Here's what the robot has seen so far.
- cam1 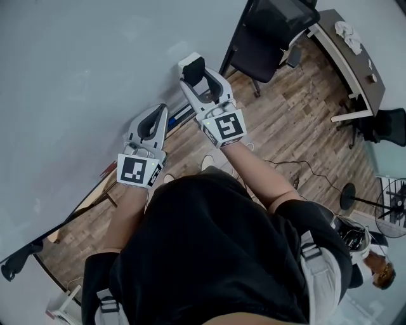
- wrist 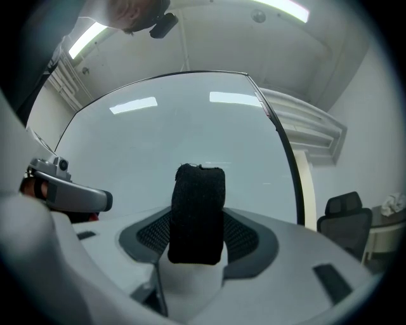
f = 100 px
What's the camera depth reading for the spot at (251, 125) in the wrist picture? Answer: Around 181 mm.
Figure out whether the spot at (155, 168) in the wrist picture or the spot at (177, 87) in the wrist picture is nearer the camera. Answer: It's the spot at (155, 168) in the wrist picture.
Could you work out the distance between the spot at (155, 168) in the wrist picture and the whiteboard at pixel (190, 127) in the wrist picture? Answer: About 102 mm.
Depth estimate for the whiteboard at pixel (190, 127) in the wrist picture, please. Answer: That's 184 mm.
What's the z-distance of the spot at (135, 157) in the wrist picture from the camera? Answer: 164 mm from the camera.
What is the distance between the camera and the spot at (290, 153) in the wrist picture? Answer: Roughly 152 mm.
